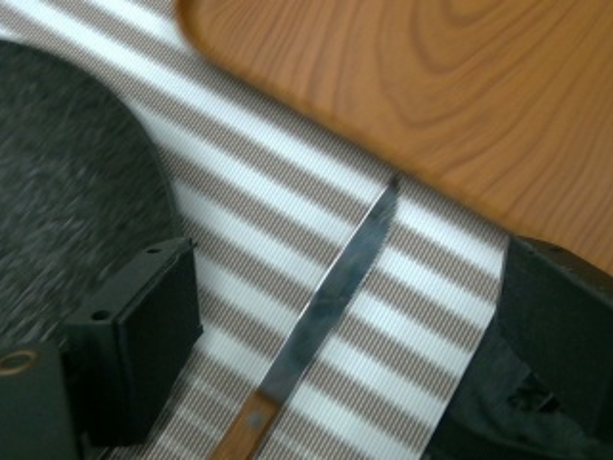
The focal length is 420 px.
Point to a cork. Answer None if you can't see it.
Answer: None
